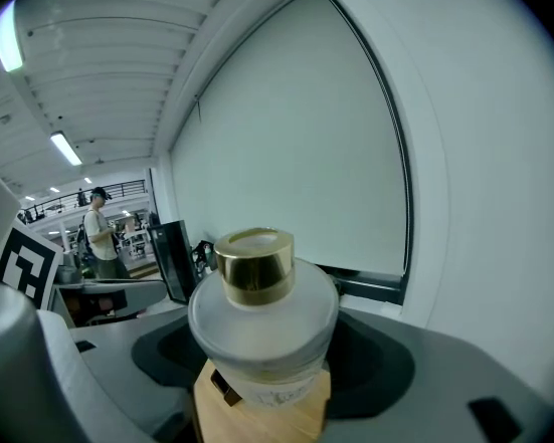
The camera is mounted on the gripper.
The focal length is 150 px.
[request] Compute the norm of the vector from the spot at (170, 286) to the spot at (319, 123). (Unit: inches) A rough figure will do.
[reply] 90 in
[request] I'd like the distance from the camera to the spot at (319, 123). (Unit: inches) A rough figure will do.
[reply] 29 in
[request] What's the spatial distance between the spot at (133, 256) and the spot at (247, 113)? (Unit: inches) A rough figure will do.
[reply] 185 in
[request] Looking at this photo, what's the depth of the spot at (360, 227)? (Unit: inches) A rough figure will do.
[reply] 28 in
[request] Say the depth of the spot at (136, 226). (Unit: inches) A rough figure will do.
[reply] 134 in
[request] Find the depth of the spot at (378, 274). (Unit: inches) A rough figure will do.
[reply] 35 in
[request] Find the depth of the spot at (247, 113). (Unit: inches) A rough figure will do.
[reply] 41 in
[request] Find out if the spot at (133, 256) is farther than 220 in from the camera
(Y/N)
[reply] N
